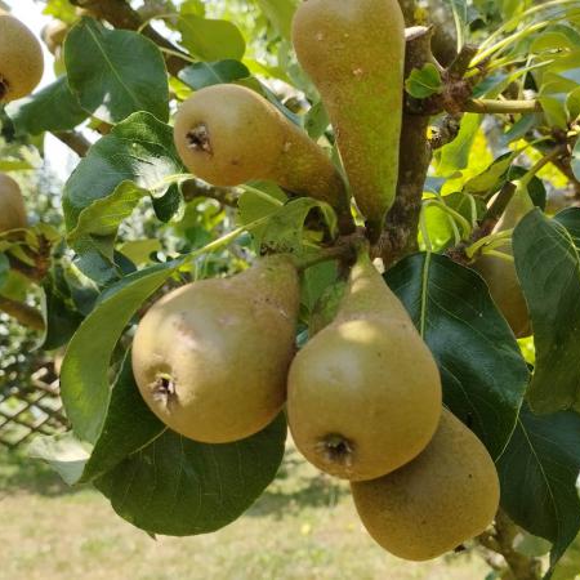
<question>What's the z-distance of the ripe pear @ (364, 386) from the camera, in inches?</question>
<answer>That's 20.2 inches.</answer>
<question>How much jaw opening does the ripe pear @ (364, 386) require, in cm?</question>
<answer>Something like 6.1 centimetres.</answer>
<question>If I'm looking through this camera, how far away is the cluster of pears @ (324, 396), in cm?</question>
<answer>51.5 centimetres, roughly.</answer>
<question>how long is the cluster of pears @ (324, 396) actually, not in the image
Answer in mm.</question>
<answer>Around 162 millimetres, longest side.</answer>
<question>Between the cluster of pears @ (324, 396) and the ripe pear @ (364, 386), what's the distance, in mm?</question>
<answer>approx 16 millimetres</answer>
